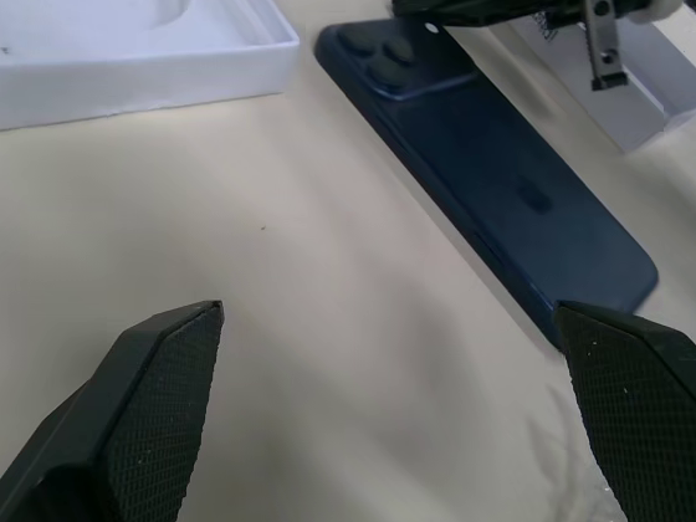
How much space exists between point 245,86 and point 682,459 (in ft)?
0.491

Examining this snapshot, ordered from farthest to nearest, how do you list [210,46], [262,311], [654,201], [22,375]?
[654,201] → [210,46] → [262,311] → [22,375]

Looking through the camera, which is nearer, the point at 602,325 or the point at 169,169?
the point at 602,325

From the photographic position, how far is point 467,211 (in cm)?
17.3

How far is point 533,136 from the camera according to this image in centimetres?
21.4

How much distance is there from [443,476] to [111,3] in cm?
17.4

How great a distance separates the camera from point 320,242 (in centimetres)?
14.6

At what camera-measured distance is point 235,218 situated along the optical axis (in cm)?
13.7

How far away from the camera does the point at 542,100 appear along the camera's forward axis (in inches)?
9.78

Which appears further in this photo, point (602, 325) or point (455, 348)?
point (455, 348)

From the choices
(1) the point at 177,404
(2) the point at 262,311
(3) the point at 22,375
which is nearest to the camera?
(1) the point at 177,404

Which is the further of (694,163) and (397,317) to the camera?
(694,163)

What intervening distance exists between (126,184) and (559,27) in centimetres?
21.0

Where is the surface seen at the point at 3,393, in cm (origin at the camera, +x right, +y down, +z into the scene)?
(-6.8, 2.6, 9.5)

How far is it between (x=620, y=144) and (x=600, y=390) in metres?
0.214

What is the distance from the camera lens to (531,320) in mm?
169

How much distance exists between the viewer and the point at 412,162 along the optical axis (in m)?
0.177

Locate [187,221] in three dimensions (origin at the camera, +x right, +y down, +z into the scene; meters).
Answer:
(-0.043, -0.010, 0.130)

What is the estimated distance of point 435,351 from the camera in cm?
14.5

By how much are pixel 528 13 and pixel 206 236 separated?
0.184m

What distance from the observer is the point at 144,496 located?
0.064 metres

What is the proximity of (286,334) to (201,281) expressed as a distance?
2.5cm

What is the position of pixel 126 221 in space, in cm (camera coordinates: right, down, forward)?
(-5.6, -1.0, 12.3)
